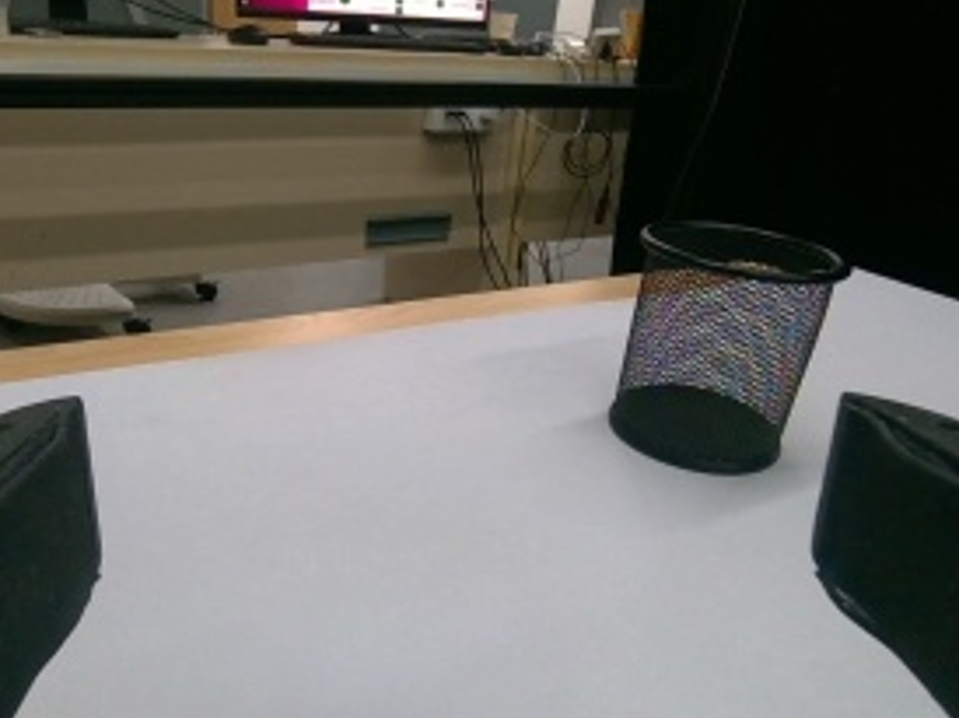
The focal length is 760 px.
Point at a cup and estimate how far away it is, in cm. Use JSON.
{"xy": [740, 281], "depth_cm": 31.4}
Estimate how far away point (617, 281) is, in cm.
68.6
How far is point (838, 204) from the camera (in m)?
1.451
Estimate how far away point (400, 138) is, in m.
1.577
